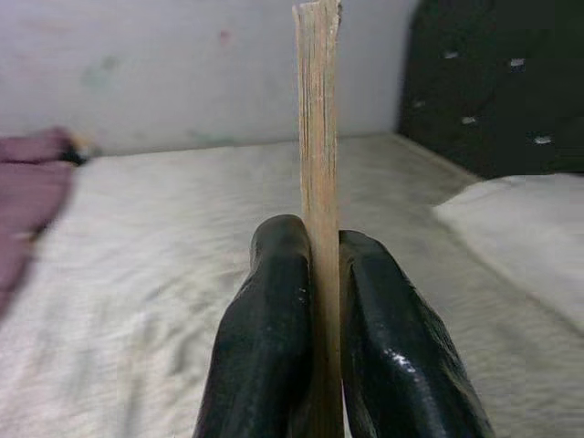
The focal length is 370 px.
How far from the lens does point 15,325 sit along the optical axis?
0.63 meters

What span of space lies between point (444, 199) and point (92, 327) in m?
0.91

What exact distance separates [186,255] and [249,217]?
0.20m

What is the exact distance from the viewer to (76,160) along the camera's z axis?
122.6 centimetres

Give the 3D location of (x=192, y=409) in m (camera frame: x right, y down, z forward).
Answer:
(-0.137, 0.256, 0.496)

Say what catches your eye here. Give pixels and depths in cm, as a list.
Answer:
- thin book (317,137): 8.8 cm

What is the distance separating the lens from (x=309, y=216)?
89 mm

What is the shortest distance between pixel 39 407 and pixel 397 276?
610 millimetres

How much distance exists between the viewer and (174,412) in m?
0.49

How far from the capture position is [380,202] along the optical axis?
1.03 meters

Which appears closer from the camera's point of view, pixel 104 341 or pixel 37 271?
pixel 104 341

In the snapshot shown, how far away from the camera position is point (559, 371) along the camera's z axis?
557 mm

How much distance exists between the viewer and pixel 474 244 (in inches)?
32.02

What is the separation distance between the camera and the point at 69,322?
63.0cm

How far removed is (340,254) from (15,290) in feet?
2.72

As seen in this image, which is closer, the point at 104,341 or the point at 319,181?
the point at 319,181

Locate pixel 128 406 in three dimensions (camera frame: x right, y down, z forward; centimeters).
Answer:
(-22.4, 25.4, 49.9)

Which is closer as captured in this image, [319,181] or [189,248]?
[319,181]
